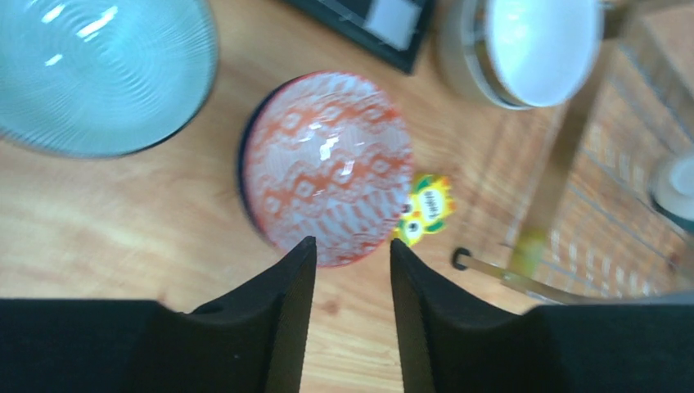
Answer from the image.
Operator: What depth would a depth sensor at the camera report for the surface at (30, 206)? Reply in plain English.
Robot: It's about 8 inches away.
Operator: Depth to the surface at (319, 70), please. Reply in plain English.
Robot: 11 inches from the camera.
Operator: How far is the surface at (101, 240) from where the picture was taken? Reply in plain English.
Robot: 9 inches or so.
